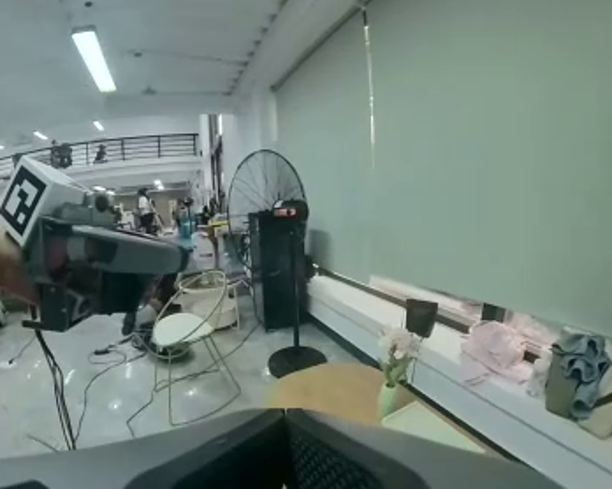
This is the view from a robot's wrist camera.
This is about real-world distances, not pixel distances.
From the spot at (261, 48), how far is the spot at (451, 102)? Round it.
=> 2.5 m
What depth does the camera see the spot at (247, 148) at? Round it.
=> 3.9 m
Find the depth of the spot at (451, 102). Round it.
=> 1.3 m
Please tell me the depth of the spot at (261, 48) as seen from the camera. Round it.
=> 2.8 m
